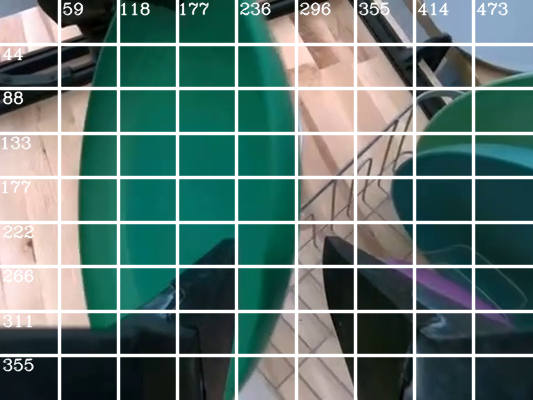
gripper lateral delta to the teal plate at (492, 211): Right: 184 mm.
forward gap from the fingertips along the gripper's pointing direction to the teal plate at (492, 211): 170 mm.
